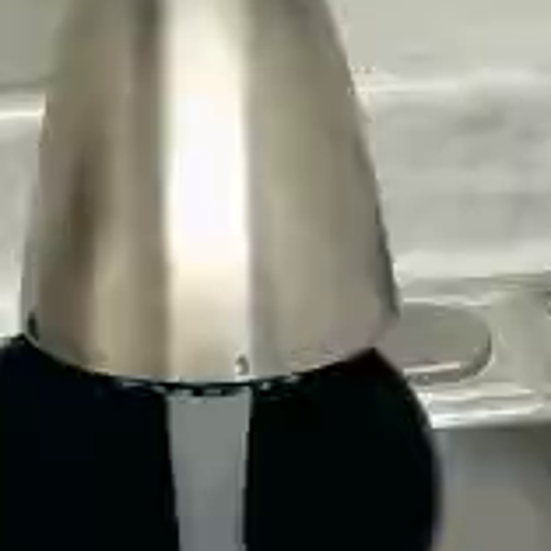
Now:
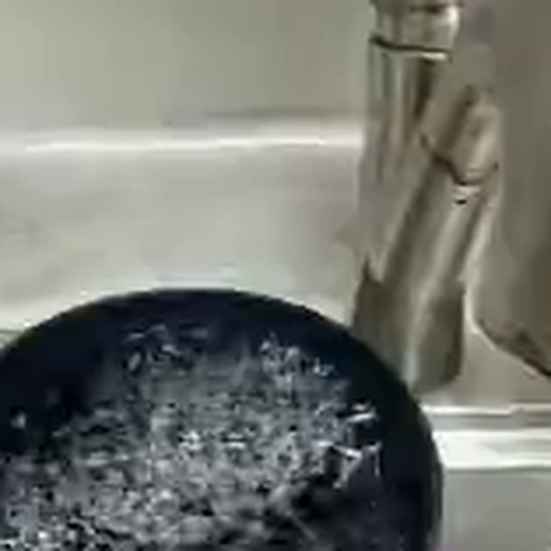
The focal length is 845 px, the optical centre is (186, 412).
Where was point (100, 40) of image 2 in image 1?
out of view
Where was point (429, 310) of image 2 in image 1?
hidden
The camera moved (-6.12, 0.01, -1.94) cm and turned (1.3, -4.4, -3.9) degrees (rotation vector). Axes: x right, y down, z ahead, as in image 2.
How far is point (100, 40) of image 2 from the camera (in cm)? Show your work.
Match in image 1: out of view, so can't triangulate
Depth by eye ≈ 40.8 cm
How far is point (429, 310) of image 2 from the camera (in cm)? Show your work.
Match in image 1: hidden, so can't triangulate
Depth by eye ≈ 34.1 cm
